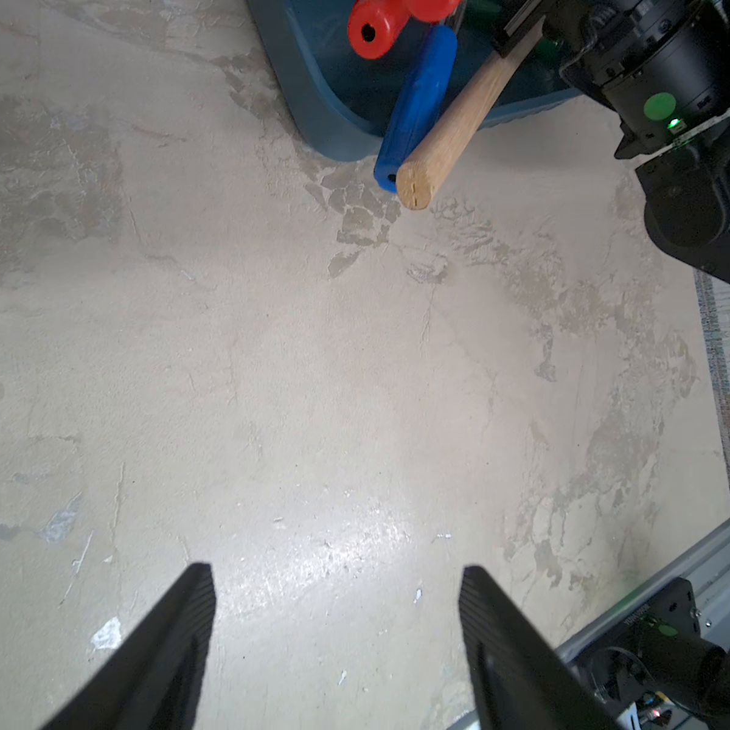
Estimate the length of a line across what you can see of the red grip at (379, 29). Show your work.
Actual size ~ 2.7 cm
Opposite edges: (347, 29), (402, 29)
Size in the image = 402 - 347 = 55 px
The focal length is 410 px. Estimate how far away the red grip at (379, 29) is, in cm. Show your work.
Distance from the camera = focal length * actual size / size in the image = 410 * 2.7 / 55 = 20.1 cm
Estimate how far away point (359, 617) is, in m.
0.308
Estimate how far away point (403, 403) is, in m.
0.337
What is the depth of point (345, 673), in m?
0.300
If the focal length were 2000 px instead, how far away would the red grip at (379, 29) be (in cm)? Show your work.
Distance from the camera = focal length * actual size / size in the image = 2000 * 2.7 / 55 = 98.2 cm
